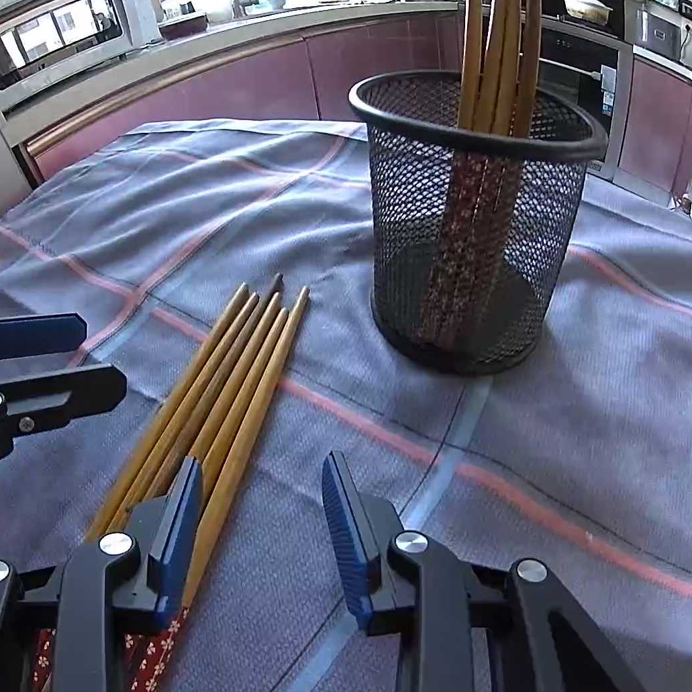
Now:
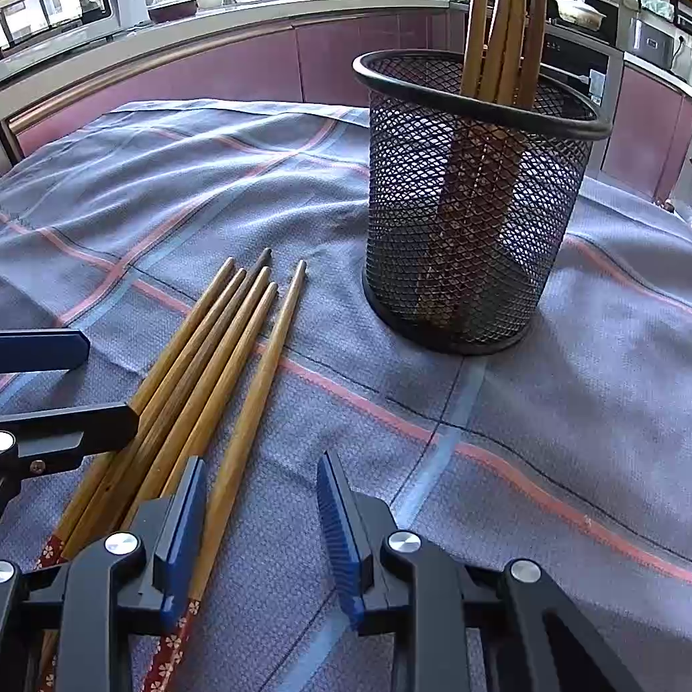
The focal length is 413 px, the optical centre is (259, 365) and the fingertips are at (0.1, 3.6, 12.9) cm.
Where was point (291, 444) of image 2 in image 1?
[300, 467]
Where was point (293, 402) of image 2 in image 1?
[302, 426]
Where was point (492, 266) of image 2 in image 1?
[496, 285]
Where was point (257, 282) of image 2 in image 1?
[269, 308]
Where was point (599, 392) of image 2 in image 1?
[605, 407]
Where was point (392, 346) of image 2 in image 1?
[398, 369]
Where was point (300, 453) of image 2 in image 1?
[309, 476]
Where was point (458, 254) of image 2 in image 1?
[461, 276]
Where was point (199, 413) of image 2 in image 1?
[213, 436]
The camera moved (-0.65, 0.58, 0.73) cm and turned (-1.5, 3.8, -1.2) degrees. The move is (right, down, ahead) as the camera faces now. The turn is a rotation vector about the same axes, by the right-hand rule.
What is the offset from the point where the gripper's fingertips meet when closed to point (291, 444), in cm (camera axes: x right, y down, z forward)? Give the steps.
In image 1: (300, 467)
Lens distortion: small
Corrected for the turn = (300, 467) rotated by (1.5, -3.8, 1.2) degrees = (270, 456)
Parallax in x = 270 - 291 = -21 px
Pixels from centre = 270 - 259 = 11 px
Depth = (focal length * move right - pixels from centre * move ahead) / parallax = (413 * (-0.65) - 11 * 0.73) / (-21) = (-268.45 - 8.03) / (-21) = -276.48 / (-21) = 13.2 cm
Right of the camera = (x - centre x) * depth / focal length = (291 - 259) * 13.2 / 413 = 1.0 cm
Down from the camera = (y - centre y) * depth / focal length = (444 - 365) * 13.2 / 413 = 2.5 cm
Offset = (right, down, depth) - fingertips = (1.0, 2.5, 13.2) - (0.1, 3.6, 12.9) = (0.9, -1.1, 0.3) cm
Would closing now pinch that exact spot? maybe
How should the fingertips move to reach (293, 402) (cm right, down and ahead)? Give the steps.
In image 1: (302, 426)
Lens distortion: small
Corrected for the turn = (302, 426) rotated by (1.5, -3.8, 1.2) degrees = (273, 415)
Parallax in x = 273 - 293 = -20 px
Pixels from centre = 273 - 259 = 14 px
Depth = (focal length * move right - pixels from centre * move ahead) / parallax = (413 * (-0.65) - 14 * 0.73) / (-20) = (-268.45 - 10.22) / (-20) = -278.67 / (-20) = 13.9 cm
Right of the camera = (x - centre x) * depth / focal length = (293 - 259) * 13.9 / 413 = 1.1 cm
Down from the camera = (y - centre y) * depth / focal length = (402 - 365) * 13.9 / 413 = 1.2 cm
Offset = (right, down, depth) - fingertips = (1.1, 1.2, 13.9) - (0.1, 3.6, 12.9) = (1.0, -2.4, 1.0) cm
Would closing now pinch that exact spot? no
